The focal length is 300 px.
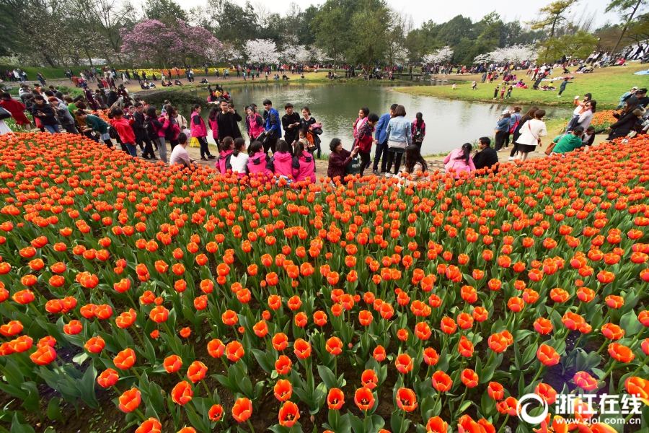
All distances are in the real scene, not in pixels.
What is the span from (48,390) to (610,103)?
98.9 feet

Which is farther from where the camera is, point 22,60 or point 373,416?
point 22,60

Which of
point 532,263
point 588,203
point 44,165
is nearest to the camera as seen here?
point 532,263

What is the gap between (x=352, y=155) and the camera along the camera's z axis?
7.14 m

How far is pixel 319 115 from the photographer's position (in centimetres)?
1998

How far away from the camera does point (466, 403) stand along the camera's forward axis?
6.59 ft

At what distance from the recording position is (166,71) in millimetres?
46125

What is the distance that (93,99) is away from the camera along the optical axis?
53.9ft

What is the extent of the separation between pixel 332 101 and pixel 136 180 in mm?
23770

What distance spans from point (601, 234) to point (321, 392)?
408 centimetres

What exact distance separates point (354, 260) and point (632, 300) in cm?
239

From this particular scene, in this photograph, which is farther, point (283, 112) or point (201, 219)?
point (283, 112)

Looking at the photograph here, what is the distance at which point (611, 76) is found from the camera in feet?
112

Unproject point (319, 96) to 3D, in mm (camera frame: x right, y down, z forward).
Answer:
(-557, -12363, 30609)

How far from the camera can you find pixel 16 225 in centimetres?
423

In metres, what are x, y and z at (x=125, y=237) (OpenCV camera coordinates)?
(-2.69, 0.28, 4.02)

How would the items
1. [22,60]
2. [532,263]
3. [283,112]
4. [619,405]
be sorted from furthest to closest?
[22,60] → [283,112] → [532,263] → [619,405]

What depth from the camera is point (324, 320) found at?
2.14 meters

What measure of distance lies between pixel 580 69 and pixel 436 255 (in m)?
56.6

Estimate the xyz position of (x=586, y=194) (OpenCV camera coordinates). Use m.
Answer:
(3.63, -0.30, 4.12)

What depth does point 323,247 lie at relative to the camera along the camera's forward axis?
3744 millimetres

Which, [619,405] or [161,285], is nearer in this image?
[619,405]

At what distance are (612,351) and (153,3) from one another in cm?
7290
